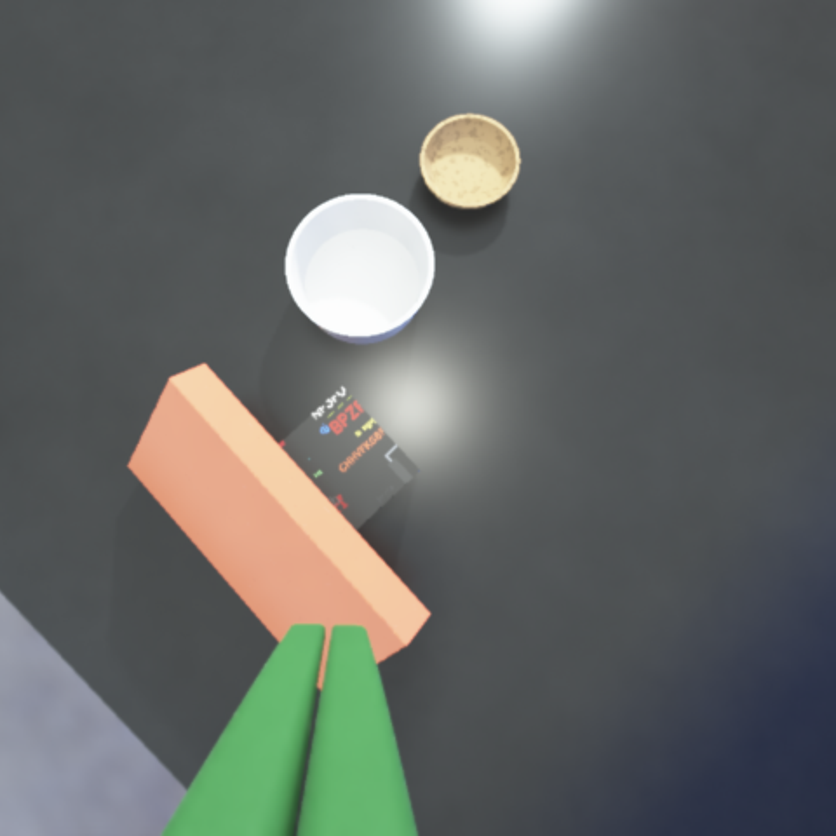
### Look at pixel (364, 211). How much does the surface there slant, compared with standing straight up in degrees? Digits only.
7

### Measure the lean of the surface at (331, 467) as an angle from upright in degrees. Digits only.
90

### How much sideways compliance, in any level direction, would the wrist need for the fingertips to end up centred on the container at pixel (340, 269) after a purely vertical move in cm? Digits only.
14.9

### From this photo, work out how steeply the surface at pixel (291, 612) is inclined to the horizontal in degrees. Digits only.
45

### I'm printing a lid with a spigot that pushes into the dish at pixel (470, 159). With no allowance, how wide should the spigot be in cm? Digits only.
5.3

